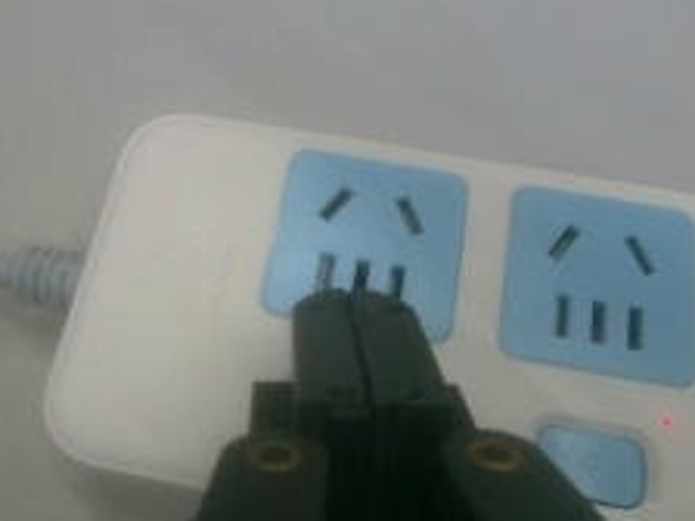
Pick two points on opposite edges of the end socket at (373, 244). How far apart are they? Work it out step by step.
Actual size ~ 3.4 cm
Opposite edges: (278, 228), (461, 260)
Apparent size = sqrt((461 - 278)**2 + (260 - 228)**2) = 186 px
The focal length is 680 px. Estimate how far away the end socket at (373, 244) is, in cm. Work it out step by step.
Distance = focal length * actual size / apparent size = 680 * 3.4 / 186 = 12.4 cm
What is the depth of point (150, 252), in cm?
12.3
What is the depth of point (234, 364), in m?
0.116
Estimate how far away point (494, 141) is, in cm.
16.4
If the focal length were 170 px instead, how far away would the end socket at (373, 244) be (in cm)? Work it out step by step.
Distance = focal length * actual size / apparent size = 170 * 3.4 / 186 = 3.1 cm
